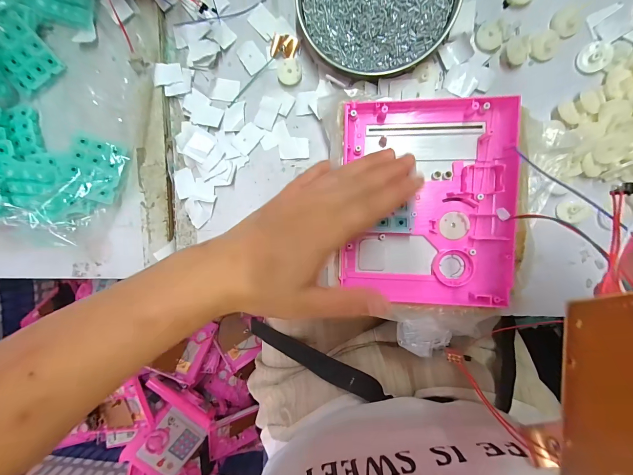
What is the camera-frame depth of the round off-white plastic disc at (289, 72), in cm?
27.1
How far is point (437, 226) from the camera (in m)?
0.228
